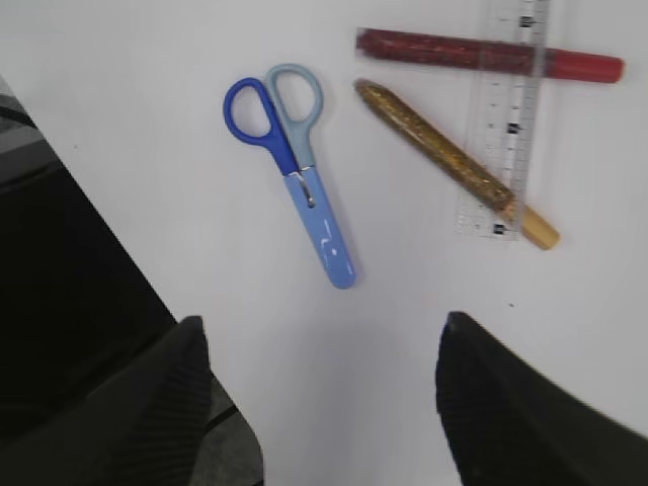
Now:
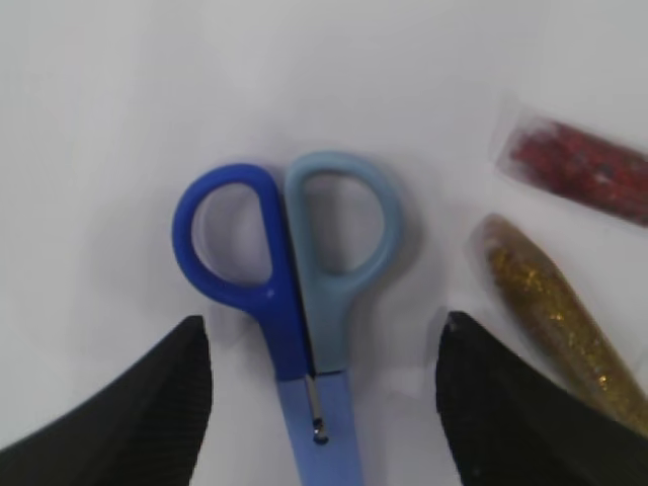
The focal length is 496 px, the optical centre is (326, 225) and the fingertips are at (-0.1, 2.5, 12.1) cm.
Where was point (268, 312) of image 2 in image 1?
[272, 145]
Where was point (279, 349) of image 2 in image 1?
[281, 158]
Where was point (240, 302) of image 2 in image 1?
[259, 143]
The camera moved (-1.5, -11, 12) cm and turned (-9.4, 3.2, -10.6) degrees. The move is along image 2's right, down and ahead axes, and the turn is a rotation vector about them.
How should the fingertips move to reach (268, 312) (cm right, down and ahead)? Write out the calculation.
In image 1: (272, 145)
Lens distortion: small
Without the rotation = (272, 145) rotated by (9.4, -3.2, 10.6) degrees = (265, 46)
Disparity in y = 46 − 312 = -266 px
Pixels from centre = 46 − 225 = -179 px
Depth = (focal length × move down − pixels from centre × move ahead) / disparity = (496 × (-11) − (-179) × 12) / (-266) = (-5456 − (-2148)) / (-266) = -3308 / (-266) = 12.4 cm
Right of the camera = (x − centre x) × depth / focal length = (268 − 326) × 12.4 / 496 = -1.5 cm
Down from the camera = (y − centre y) × depth / focal length = (312 − 225) × 12.4 / 496 = 2.2 cm
Offset = (right, down, depth) − fingertips = (-1.5, 2.2, 12.4) − (-0.1, 2.5, 12.1) = (-1.4, -0.3, 0.3) cm
Between the fingers? yes
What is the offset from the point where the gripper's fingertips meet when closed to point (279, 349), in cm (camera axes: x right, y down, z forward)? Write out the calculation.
In image 1: (281, 158)
Lens distortion: small
Without the rotation = (281, 158) rotated by (9.4, -3.2, 10.6) degrees = (272, 62)
Disparity in y = 62 − 349 = -287 px
Pixels from centre = 62 − 225 = -163 px
Depth = (focal length × move down − pixels from centre × move ahead) / disparity = (496 × (-11) − (-163) × 12) / (-287) = (-5456 − (-1956)) / (-287) = -3500 / (-287) = 12.2 cm
Right of the camera = (x − centre x) × depth / focal length = (279 − 326) × 12.2 / 496 = -1.2 cm
Down from the camera = (y − centre y) × depth / focal length = (349 − 225) × 12.2 / 496 = 3.0 cm
Offset = (right, down, depth) − fingertips = (-1.2, 3.0, 12.2) − (-0.1, 2.5, 12.1) = (-1.1, 0.5, 0.1) cm
Between the fingers? yes
